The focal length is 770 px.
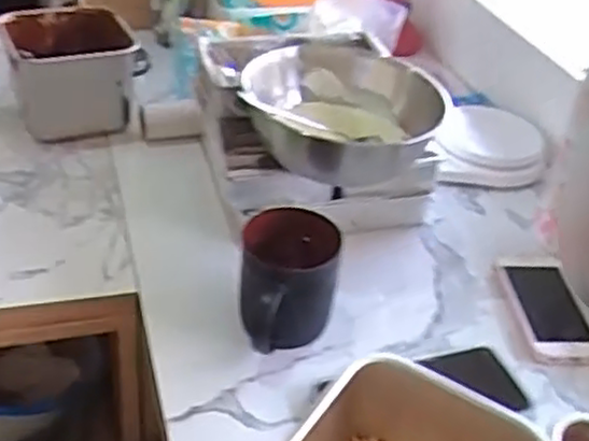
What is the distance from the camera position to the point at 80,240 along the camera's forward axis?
74.8cm

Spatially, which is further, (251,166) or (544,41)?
(544,41)

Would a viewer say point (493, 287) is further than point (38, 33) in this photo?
No

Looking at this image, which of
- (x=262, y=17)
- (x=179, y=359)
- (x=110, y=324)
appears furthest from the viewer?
(x=262, y=17)

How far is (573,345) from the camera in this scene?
0.670 m

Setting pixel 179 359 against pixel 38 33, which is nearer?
pixel 179 359

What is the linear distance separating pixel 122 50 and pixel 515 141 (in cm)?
52.6

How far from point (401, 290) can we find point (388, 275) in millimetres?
22

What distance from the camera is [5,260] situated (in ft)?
2.331

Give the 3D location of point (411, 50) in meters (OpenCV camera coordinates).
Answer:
(0.171, -0.249, 1.116)

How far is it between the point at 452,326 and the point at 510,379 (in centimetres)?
7.4

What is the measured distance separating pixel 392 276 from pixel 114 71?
38.2 cm

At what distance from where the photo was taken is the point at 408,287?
0.747m

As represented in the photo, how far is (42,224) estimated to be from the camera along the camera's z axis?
765 millimetres

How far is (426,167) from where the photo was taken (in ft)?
2.522

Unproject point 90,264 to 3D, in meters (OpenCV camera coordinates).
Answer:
(-0.189, 0.041, 0.716)

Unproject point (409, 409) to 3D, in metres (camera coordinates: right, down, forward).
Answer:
(0.082, 0.135, 0.547)

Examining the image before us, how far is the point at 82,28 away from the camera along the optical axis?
916 mm

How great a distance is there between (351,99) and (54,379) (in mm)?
527

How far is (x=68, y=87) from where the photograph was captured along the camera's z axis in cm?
85.6

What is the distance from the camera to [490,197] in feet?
2.858

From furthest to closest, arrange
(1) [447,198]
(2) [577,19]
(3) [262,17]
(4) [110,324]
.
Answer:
1. (2) [577,19]
2. (3) [262,17]
3. (1) [447,198]
4. (4) [110,324]

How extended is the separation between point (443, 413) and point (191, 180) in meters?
0.470
